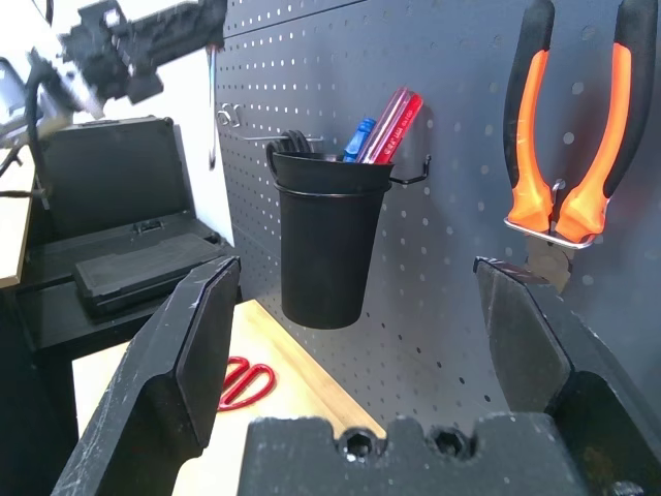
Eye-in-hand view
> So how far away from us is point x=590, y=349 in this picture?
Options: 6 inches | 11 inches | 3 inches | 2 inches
3 inches
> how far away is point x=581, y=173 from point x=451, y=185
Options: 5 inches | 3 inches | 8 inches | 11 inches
3 inches
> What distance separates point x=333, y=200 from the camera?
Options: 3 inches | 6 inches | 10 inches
10 inches
